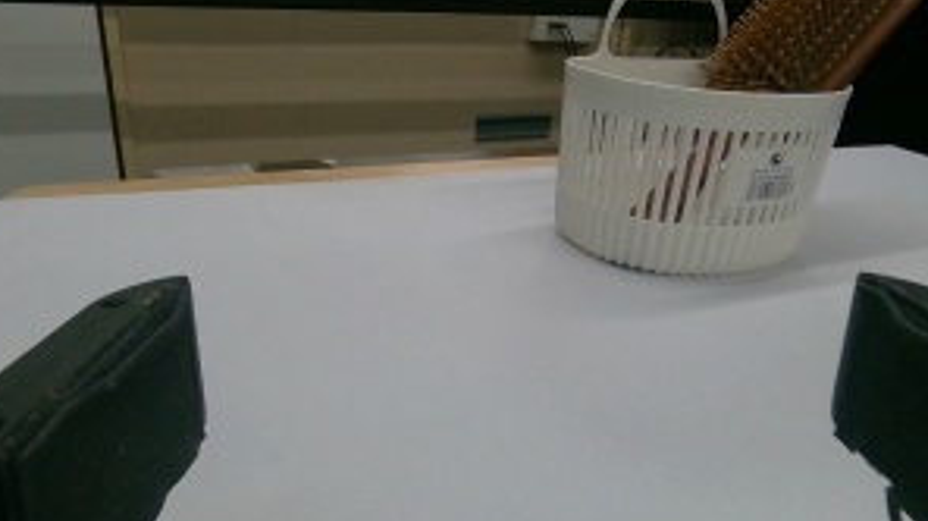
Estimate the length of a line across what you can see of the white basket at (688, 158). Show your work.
Actual span: about 14.4 cm
Opposite edges: (566, 84), (820, 174)
Apparent span = sqrt((820 - 566)^2 + (174 - 84)^2) = 269 px
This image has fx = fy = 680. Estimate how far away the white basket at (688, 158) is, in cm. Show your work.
Depth = focal length * actual span / apparent span = 680 * 14.4 / 269 = 36.4 cm
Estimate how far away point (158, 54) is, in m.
1.326
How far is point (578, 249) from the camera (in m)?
0.397
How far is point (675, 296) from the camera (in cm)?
34.7
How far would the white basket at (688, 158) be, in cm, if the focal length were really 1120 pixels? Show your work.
Depth = focal length * actual span / apparent span = 1120 * 14.4 / 269 = 60.0 cm
